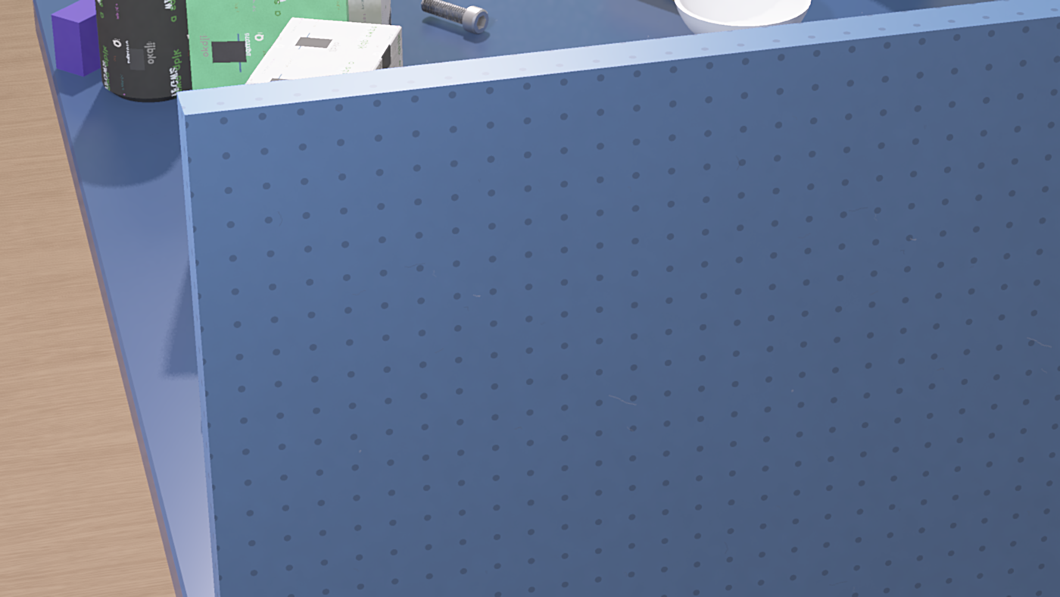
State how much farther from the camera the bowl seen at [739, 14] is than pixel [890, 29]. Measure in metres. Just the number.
0.96
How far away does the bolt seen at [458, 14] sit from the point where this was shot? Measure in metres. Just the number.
2.04
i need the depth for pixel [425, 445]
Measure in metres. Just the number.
1.11
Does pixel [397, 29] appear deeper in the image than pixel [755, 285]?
Yes.
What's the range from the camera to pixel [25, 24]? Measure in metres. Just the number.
4.20
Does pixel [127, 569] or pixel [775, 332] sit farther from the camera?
pixel [127, 569]
